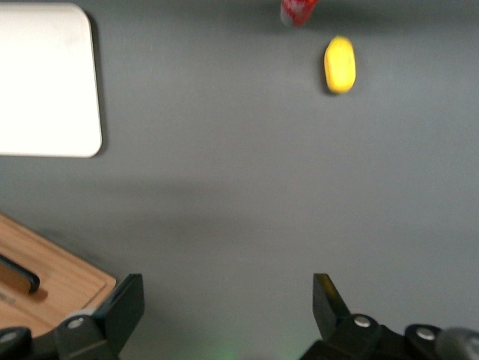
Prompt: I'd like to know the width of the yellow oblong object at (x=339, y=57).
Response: 4.8 cm

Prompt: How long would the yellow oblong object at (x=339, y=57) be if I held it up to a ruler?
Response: 9.1 cm

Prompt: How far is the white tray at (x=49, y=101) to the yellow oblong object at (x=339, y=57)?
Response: 52.6 cm

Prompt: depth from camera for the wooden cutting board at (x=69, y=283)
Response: 56.4 cm

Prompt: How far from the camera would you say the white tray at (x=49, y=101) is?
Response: 53.7 cm

